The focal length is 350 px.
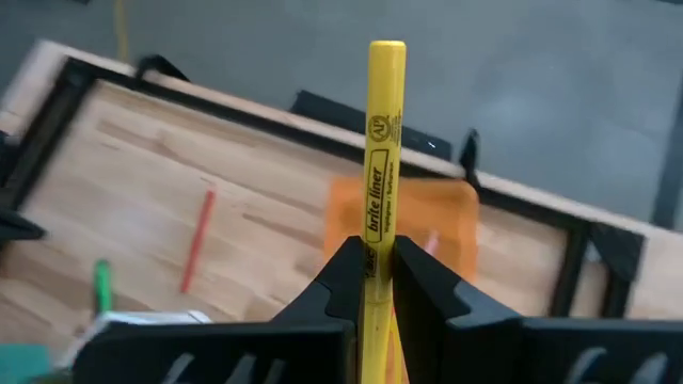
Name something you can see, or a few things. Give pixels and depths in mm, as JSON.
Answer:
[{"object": "yellow pen", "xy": [381, 160], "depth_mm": 92}, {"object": "orange tray", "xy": [443, 218], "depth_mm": 486}]

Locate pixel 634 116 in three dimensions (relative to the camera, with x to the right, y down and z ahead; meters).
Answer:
(1.126, -0.296, 1.341)

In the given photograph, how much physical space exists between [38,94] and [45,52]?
0.327ft

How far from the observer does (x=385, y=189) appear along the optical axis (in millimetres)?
94

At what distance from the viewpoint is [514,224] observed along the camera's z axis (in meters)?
0.469

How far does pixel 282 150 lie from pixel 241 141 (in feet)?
0.249

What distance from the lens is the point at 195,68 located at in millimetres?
1743

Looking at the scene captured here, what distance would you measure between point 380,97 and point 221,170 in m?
0.528

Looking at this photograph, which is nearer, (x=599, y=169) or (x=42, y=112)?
(x=42, y=112)

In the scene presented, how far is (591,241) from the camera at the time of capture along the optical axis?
1.442 ft

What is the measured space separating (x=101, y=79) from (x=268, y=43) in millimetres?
1178

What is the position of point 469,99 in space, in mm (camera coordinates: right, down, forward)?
(519, -394, 1469)

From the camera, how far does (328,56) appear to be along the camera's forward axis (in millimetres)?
1638

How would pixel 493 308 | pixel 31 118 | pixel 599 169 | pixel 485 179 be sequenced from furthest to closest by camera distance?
pixel 599 169, pixel 31 118, pixel 485 179, pixel 493 308

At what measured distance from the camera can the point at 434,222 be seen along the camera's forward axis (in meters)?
0.487

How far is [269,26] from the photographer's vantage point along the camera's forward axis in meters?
1.743

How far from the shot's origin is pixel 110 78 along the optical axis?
0.651 metres

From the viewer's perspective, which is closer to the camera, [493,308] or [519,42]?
[493,308]
